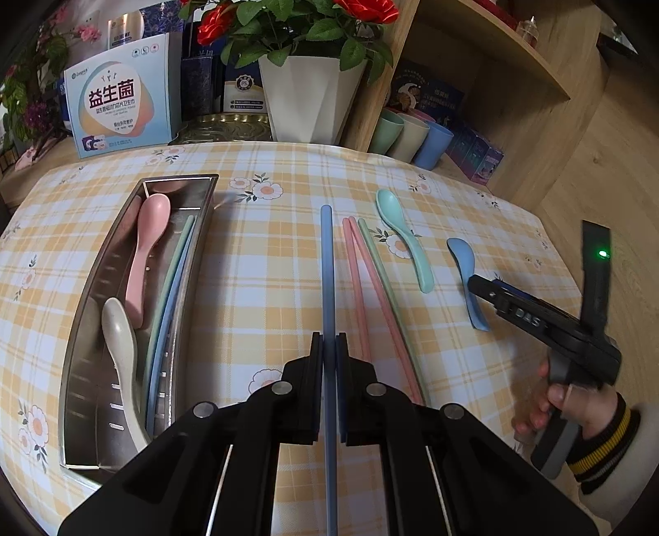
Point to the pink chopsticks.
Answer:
[354,268]

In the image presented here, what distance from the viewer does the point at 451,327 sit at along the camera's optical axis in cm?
23.2

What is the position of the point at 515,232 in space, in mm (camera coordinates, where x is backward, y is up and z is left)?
(-413, 85, -386)

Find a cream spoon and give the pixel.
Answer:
[122, 355]

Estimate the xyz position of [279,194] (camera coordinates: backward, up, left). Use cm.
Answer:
(-29.7, 9.8, 5.9)

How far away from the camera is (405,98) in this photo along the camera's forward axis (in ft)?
1.57

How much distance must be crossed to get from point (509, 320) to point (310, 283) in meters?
0.17

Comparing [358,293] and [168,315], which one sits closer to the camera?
[168,315]

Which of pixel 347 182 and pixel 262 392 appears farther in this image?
pixel 347 182

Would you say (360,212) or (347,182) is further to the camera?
(347,182)

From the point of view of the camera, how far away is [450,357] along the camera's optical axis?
0.21m

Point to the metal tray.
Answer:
[82, 330]

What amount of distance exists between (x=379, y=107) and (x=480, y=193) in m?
0.31

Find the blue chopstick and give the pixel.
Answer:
[326, 264]

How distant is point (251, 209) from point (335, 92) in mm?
222

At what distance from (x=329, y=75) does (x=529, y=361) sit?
460mm

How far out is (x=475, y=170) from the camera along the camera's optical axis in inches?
21.28

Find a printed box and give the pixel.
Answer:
(122,97)

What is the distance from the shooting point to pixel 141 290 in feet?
0.54

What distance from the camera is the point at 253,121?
49.0 cm

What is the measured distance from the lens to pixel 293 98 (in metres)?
0.31

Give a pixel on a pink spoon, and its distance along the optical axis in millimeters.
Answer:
(139, 259), 178 millimeters

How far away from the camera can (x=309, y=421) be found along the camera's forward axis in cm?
6.7
